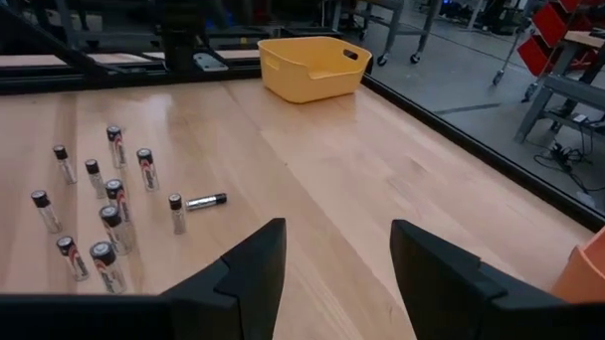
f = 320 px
Input: How far is the point at column 108, row 160 from where the picture was taken in m?
Output: around 0.40 m
Input: Find the real distance, not the image one, between the point at column 531, row 245 and the point at column 579, row 48. (in m)
Output: around 2.61 m
Input: Measure the point at column 530, row 45 to the point at column 36, row 15, straight line. (in m)
Output: around 4.36 m
Input: Answer this for the image: the point at column 579, row 48 closer to the camera than the point at column 531, row 245? (yes/no)
Output: no
Input: Along the viewing direction, how far away is the point at column 530, row 45 in m?
Output: around 3.34 m
Input: What's the camera depth reading for the point at column 36, row 15 in m?
Output: around 2.21 m
Input: In this photo, does the point at column 354, row 289 lie less than 0.1 m from the point the shot was taken from? (yes/no)
Output: no
